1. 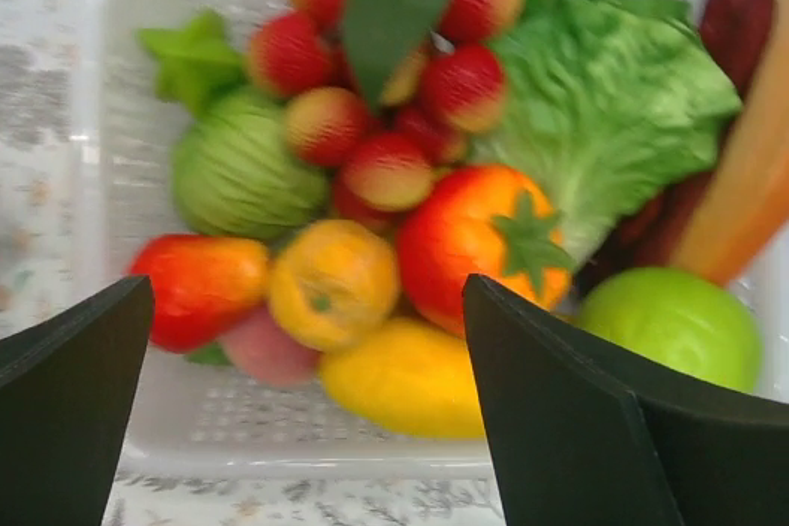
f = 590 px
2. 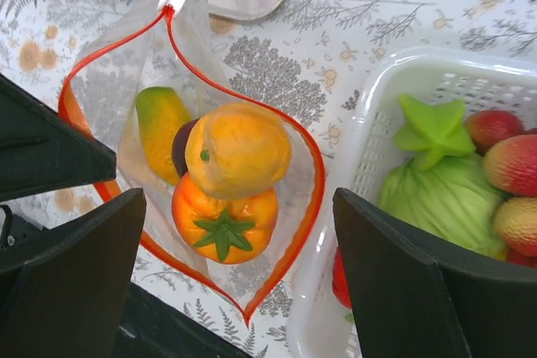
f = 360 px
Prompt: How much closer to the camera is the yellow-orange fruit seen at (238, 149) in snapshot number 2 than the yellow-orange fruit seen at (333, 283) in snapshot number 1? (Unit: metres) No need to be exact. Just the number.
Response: 0.06

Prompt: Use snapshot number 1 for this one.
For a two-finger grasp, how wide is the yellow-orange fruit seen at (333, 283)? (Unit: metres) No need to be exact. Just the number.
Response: 0.06

